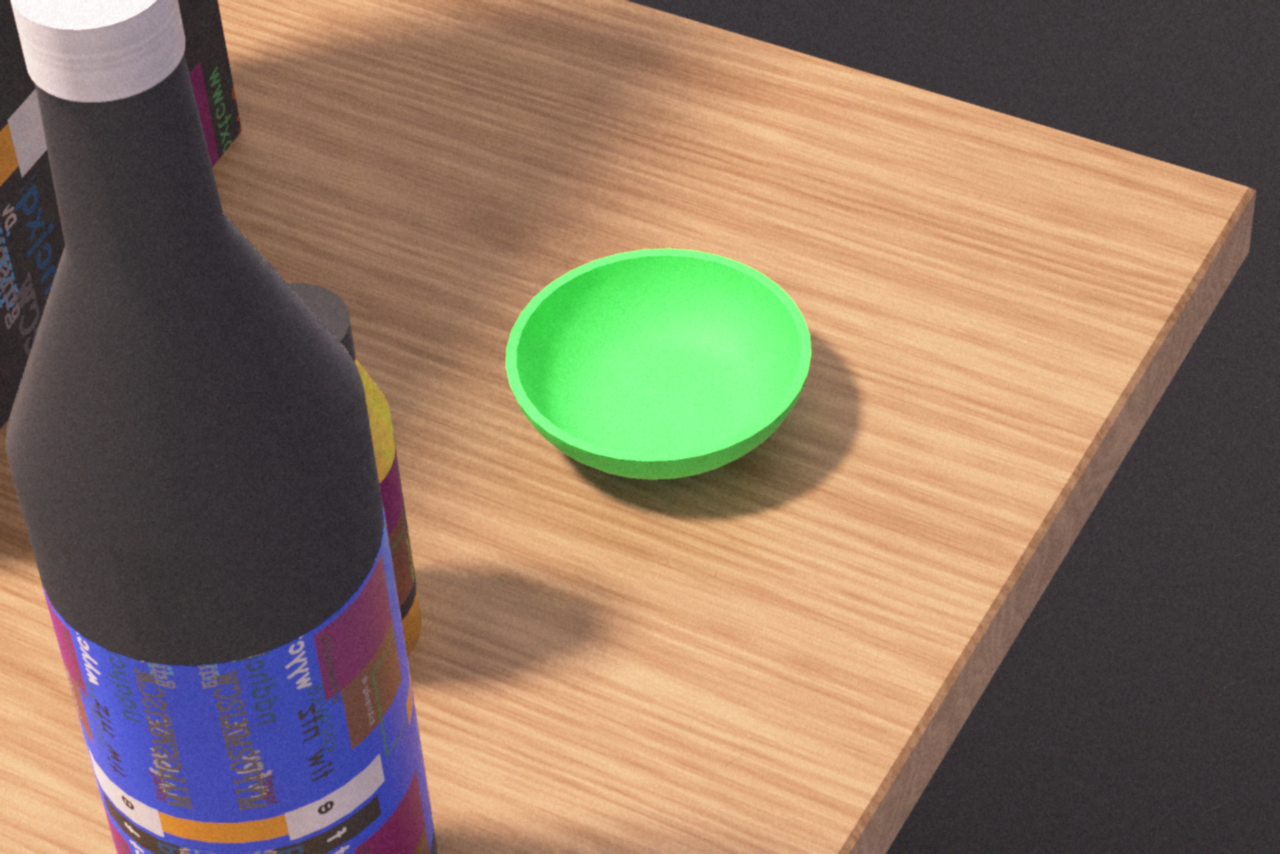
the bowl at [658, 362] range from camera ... 921 mm
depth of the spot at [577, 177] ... 988 mm
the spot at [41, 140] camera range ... 898 mm
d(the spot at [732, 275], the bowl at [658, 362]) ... 34 mm
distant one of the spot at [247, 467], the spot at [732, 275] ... the spot at [732, 275]
